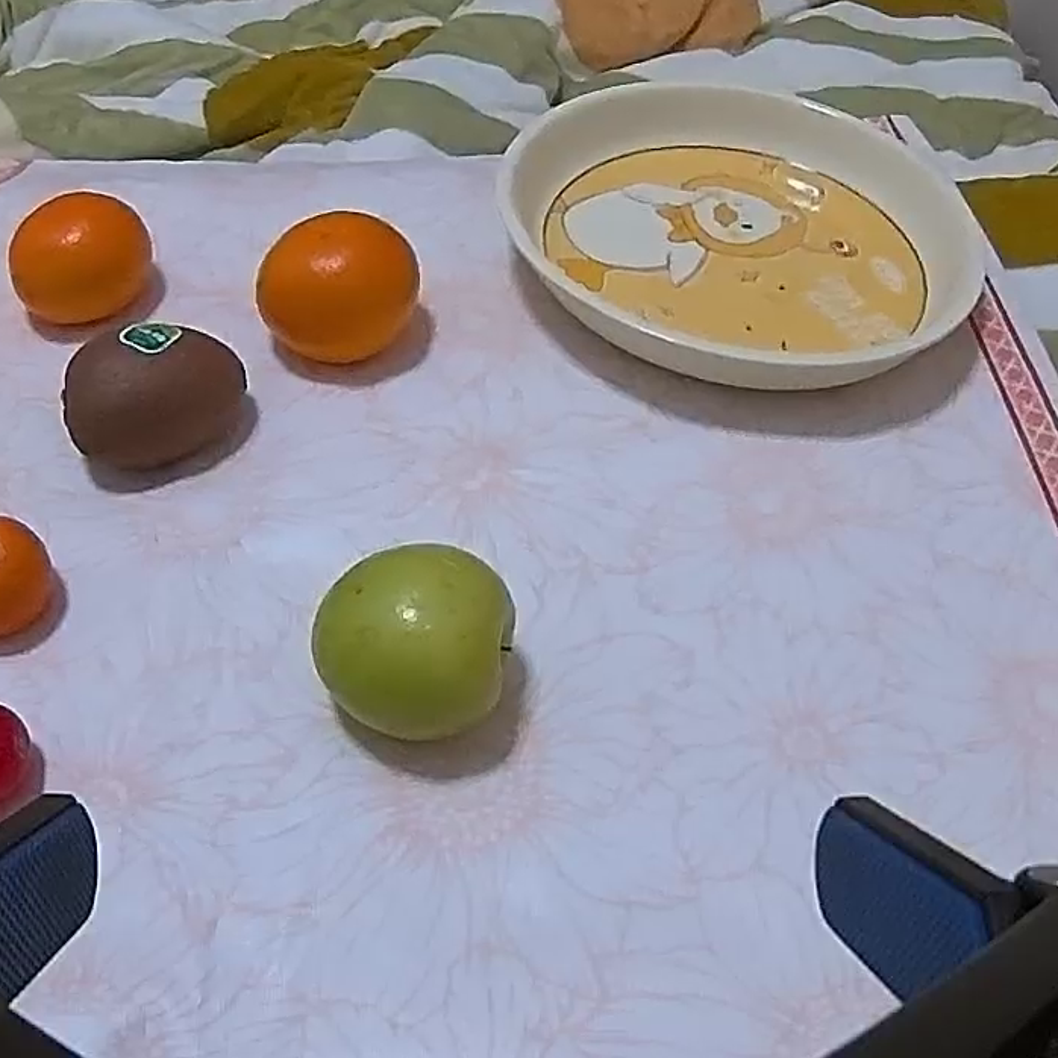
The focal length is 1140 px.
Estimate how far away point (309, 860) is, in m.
0.296
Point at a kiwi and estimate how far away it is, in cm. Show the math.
Pixel: (149, 396)
Opposite edges: (65, 425), (241, 361)
Size in the image = sqrt((241 - 65)^2 + (425 - 361)^2) = 187 px
Physical size: about 6.4 cm
Distance from the camera = focal length * physical size / size in the image = 1140 * 6.4 / 187 = 39.0 cm
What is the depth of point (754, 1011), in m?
0.264
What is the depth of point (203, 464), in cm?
38.8
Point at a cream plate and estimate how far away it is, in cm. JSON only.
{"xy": [738, 238], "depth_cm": 45.9}
